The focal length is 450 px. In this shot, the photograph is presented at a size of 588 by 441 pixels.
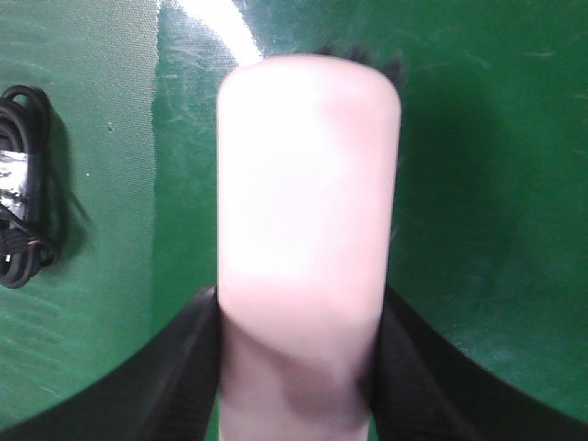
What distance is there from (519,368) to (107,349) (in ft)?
0.75

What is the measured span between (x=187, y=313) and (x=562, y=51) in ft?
0.58

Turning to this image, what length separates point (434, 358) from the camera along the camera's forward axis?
0.282 ft

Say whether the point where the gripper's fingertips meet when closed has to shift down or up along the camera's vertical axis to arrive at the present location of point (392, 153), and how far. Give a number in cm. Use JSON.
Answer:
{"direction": "up", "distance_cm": 4.2}

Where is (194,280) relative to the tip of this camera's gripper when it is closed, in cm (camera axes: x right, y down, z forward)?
(-5.5, 1.1, 12.8)

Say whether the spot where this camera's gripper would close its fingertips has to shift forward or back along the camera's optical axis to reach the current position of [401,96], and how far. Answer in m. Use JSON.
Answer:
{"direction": "forward", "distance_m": 0.080}

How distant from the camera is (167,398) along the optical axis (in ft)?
0.25

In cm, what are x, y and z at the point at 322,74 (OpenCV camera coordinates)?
(0.6, -2.8, 9.7)

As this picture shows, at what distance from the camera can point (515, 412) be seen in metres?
0.07

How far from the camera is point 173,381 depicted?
8.1 centimetres

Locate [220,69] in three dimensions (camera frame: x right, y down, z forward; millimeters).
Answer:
(-35, -64, 213)

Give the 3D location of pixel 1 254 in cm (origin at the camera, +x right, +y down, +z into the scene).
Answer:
(-14.7, 2.5, 23.0)

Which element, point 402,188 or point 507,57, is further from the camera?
point 402,188

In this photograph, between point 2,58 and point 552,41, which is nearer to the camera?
point 552,41

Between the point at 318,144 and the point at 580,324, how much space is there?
18.5cm

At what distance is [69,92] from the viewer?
232 mm

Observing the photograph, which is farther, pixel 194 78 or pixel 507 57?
pixel 194 78

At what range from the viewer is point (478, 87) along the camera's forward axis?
0.19 m

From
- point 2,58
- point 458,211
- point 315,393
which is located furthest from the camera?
point 2,58

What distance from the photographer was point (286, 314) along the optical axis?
0.335ft

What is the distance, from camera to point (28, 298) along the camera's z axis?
0.28m

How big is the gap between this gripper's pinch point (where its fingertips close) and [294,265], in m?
0.03

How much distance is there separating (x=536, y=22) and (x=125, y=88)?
0.608 ft

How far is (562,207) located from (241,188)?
161mm

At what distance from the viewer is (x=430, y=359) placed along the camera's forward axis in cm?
8.6

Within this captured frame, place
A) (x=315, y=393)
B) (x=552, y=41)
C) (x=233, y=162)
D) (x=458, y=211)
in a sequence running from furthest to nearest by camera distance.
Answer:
(x=458, y=211), (x=552, y=41), (x=233, y=162), (x=315, y=393)
